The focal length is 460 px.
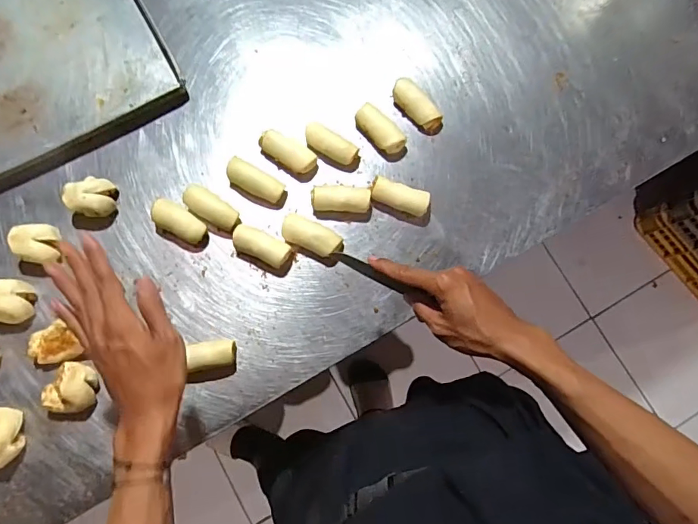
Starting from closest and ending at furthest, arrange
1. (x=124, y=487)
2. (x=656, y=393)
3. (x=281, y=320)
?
(x=124, y=487), (x=281, y=320), (x=656, y=393)

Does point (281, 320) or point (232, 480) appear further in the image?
point (232, 480)

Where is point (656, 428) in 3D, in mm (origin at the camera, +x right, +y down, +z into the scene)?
(266, 144, 395)

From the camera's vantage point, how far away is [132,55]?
69.7 cm

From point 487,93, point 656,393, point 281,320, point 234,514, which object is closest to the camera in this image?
point 281,320

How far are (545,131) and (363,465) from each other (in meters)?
0.53

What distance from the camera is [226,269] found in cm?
63.2

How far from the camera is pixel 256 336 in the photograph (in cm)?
61.4

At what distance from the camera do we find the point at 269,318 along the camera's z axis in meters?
0.62

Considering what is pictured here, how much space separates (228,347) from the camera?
1.936ft

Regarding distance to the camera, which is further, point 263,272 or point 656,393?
point 656,393

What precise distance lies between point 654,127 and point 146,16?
0.78 meters

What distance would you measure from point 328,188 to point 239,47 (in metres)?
0.28

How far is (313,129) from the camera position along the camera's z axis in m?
0.64

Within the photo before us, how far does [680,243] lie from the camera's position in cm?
137.3

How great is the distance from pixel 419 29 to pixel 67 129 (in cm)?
55.0

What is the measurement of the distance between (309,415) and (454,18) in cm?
110.0

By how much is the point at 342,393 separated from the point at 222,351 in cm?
85.7

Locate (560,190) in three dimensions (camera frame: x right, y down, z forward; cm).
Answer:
(30.8, -10.4, 66.6)

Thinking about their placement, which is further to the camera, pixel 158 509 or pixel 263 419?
pixel 263 419

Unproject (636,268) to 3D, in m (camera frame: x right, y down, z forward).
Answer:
(0.929, 0.021, 1.478)

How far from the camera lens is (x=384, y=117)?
652mm

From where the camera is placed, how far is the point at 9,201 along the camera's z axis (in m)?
0.65
